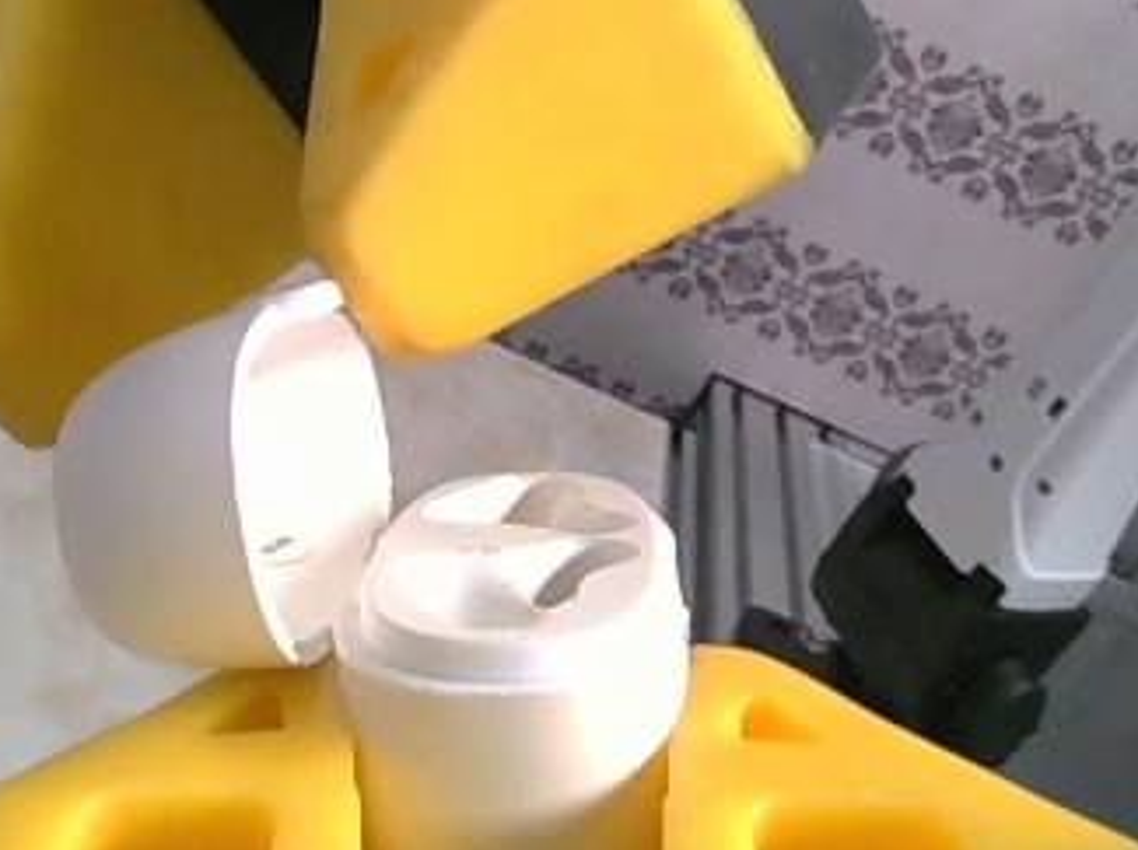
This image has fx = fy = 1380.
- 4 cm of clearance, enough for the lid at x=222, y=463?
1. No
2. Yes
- 2.
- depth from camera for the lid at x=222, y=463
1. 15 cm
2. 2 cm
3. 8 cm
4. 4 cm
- 3.
